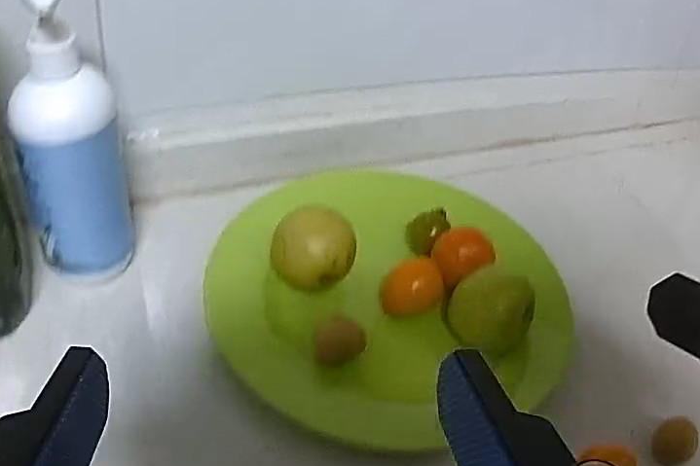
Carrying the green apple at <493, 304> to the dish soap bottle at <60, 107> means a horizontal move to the left in the frame.
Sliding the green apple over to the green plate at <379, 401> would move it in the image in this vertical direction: down.
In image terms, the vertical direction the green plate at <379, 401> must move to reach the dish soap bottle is up.
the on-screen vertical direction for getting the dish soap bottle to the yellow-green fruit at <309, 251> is down
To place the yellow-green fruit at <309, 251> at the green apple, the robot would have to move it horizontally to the right in the image.
